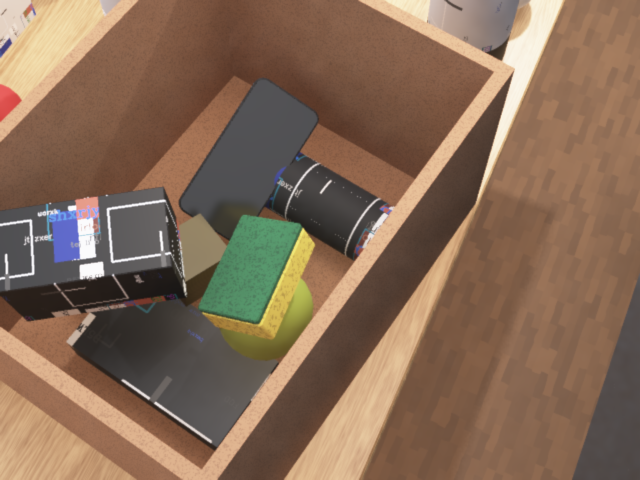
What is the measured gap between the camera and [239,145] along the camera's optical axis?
0.888 meters

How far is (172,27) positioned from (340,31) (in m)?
0.151

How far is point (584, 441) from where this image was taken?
1.579m

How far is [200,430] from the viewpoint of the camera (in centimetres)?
81.1

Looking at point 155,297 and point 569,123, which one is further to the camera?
point 569,123

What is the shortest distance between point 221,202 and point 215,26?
0.175m

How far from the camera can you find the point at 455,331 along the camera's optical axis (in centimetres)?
166.7

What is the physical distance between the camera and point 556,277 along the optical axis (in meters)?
1.712

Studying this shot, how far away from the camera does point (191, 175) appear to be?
3.170 feet

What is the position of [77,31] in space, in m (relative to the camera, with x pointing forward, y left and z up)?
(1.051, 0.264, 0.227)

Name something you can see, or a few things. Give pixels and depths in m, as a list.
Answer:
- box (91,254): 0.717 m

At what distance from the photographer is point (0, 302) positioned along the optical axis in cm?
85.2

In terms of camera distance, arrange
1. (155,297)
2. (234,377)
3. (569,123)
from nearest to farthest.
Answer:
1. (155,297)
2. (234,377)
3. (569,123)

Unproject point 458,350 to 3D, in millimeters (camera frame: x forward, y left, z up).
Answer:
(1652, -237, -189)

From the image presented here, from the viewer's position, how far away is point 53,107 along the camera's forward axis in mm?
765

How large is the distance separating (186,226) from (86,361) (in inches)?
6.31

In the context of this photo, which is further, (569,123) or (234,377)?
(569,123)

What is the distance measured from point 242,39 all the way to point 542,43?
329 mm
